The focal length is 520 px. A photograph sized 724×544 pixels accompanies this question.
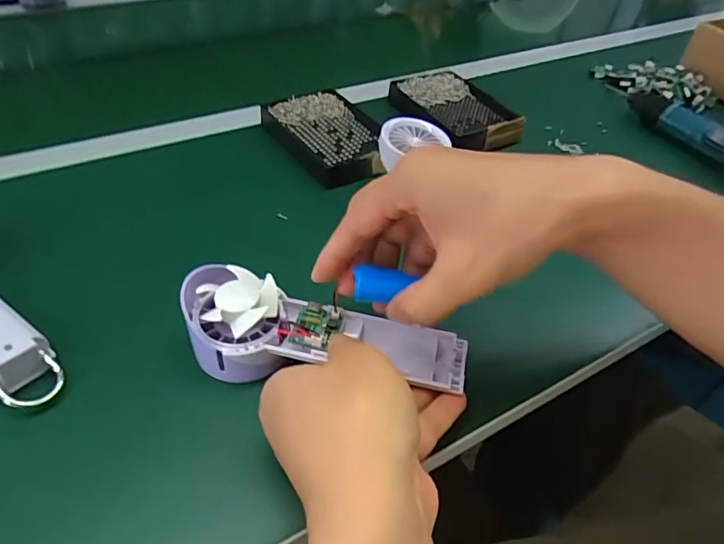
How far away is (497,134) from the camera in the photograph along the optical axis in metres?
0.54

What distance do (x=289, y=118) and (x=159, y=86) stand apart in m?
0.33

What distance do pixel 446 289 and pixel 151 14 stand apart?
853mm

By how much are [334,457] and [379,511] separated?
0.086 feet

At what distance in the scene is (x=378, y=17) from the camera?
3.698 feet

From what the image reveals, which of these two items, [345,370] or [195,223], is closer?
[345,370]

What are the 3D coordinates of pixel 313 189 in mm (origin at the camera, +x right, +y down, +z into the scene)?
(-47, -80, 502)

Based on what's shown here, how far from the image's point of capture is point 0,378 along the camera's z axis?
293mm

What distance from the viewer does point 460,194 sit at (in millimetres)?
242

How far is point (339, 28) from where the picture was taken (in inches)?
43.56

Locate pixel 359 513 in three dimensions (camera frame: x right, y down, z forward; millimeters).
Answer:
(-1, 85, 183)

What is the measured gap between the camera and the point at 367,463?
19.8 centimetres

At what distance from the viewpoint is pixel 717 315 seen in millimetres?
290

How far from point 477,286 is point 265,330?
138 mm

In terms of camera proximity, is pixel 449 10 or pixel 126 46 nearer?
pixel 126 46

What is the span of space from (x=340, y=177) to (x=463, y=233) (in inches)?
9.61

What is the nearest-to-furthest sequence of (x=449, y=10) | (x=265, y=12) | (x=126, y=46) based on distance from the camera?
(x=126, y=46), (x=265, y=12), (x=449, y=10)

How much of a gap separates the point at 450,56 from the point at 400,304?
1.38 m

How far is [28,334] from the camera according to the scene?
1.005ft

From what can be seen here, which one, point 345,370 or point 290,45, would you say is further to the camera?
point 290,45

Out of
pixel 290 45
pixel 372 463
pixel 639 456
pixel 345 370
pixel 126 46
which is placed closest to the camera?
pixel 372 463

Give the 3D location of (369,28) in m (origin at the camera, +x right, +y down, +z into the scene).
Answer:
(0.017, -0.538, 1.144)

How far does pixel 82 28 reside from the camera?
0.80 meters
